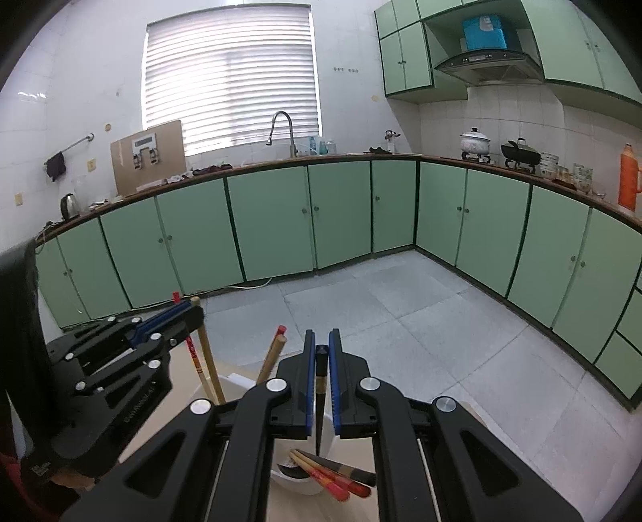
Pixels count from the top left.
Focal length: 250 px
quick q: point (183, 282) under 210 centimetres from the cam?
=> Yes
